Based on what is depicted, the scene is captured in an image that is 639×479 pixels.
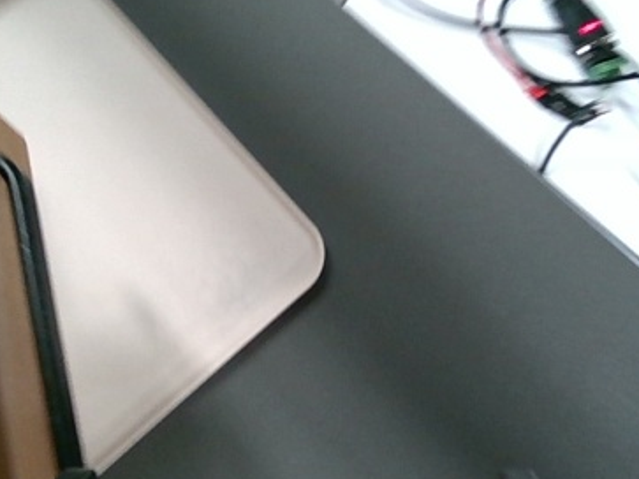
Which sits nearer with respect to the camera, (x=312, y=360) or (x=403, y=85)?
(x=312, y=360)

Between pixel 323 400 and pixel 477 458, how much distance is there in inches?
4.88

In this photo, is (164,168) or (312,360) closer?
(312,360)

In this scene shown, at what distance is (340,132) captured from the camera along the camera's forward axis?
1.883ft

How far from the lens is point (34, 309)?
237mm

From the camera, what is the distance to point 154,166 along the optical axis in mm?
573

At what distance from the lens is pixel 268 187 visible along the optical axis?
0.563 meters

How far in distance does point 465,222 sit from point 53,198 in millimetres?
342

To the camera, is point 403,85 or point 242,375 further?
point 403,85

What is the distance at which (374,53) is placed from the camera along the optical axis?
0.591 meters

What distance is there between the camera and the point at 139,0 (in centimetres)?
61.6

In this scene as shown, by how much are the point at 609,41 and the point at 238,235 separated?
1.211 ft

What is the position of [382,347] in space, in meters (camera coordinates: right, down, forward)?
(0.050, 0.085, 0.527)

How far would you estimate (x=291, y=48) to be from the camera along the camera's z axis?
0.596 meters

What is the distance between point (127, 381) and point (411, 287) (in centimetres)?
23.4

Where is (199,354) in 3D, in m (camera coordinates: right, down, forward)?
(-0.093, 0.090, 0.531)

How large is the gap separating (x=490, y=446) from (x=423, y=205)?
0.195 meters

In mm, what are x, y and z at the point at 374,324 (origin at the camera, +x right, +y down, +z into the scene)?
(43, 67, 532)

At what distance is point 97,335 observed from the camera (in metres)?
0.540

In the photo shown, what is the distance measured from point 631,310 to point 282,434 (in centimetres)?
28.7

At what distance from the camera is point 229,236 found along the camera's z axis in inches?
21.82
